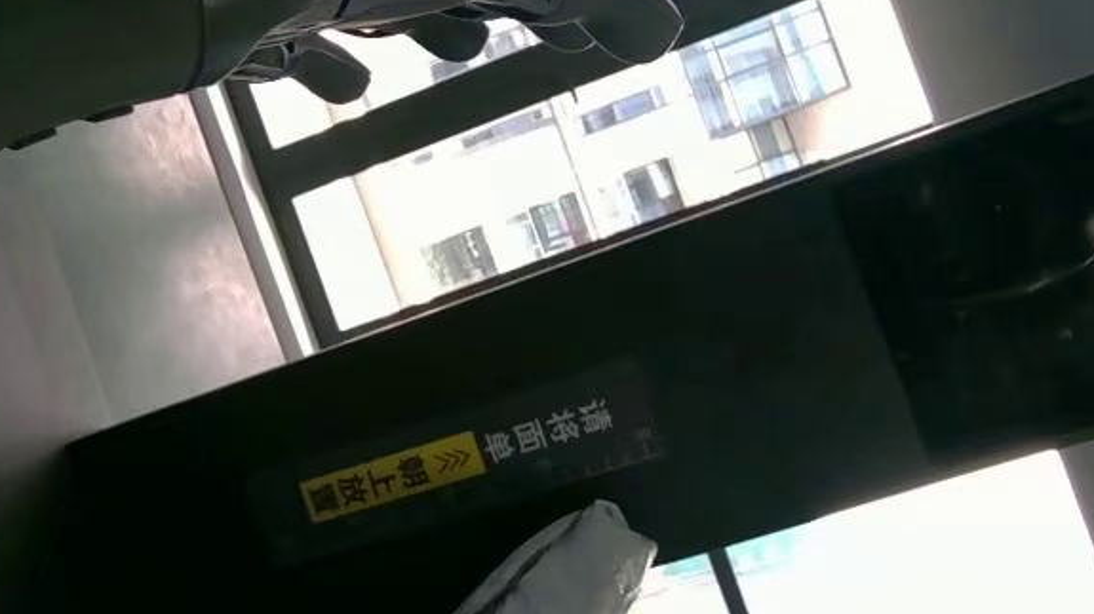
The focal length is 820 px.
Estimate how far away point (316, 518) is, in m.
0.366
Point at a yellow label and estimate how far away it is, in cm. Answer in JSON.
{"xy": [396, 478], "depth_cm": 36.0}
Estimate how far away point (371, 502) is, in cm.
36.2
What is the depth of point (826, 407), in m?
0.326
